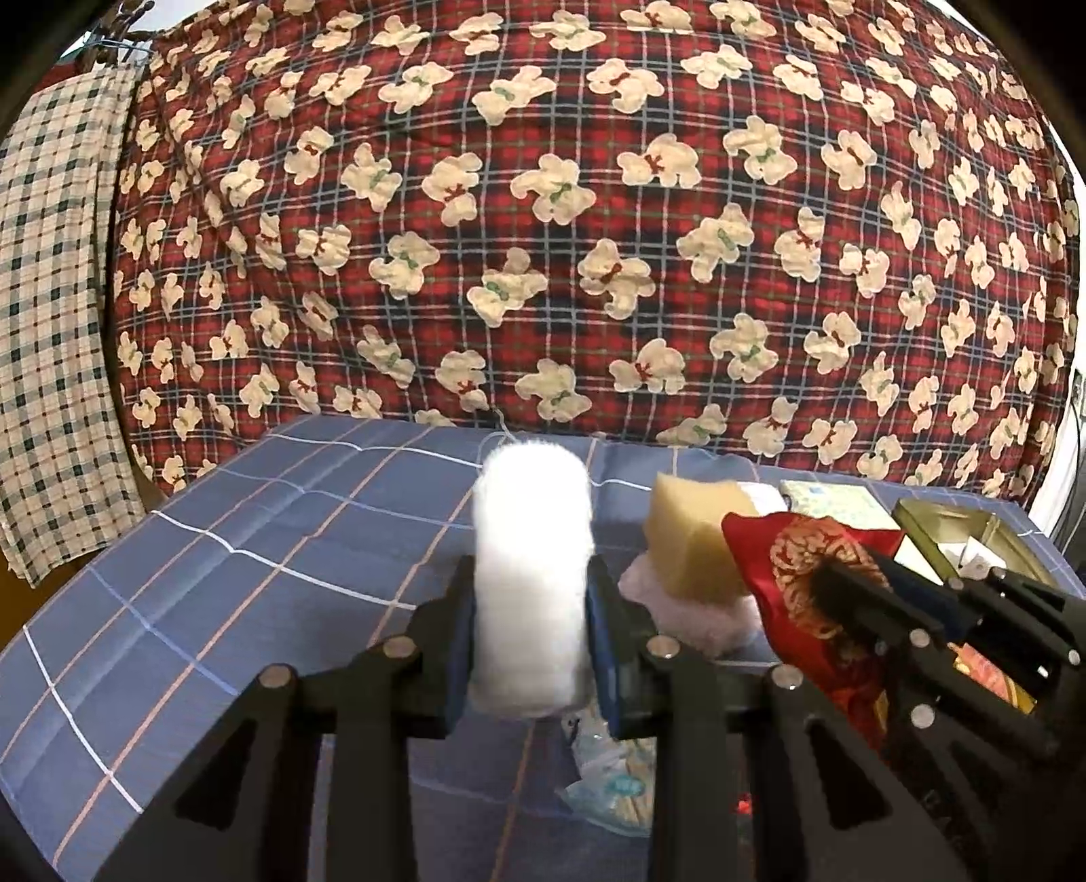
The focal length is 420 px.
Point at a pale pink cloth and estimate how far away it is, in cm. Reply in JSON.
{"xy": [710, 629], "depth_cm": 18.2}
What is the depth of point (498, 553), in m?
0.10
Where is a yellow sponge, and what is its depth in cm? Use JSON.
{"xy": [687, 549], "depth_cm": 17.9}
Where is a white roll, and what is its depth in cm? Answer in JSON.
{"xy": [533, 491], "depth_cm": 11.5}
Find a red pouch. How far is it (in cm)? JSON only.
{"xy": [778, 549], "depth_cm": 12.7}
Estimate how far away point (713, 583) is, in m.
0.18
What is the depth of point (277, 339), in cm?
46.5
